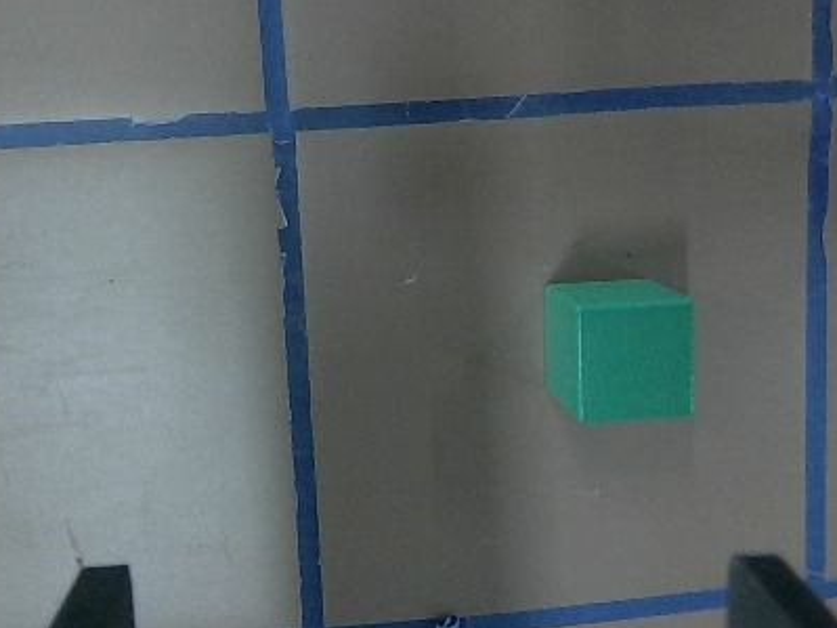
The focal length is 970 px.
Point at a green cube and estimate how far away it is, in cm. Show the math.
Location: (619, 335)
Endpoints: (546, 350), (693, 350)
Size in the image = 693 − 546 = 147 px
Physical size ≈ 6.2 cm
Distance = focal length × physical size ÷ size in the image = 970 × 6.2 ÷ 147 = 40.9 cm
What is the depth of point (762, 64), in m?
0.432
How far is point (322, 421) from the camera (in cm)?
43.8
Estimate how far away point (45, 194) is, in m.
0.416
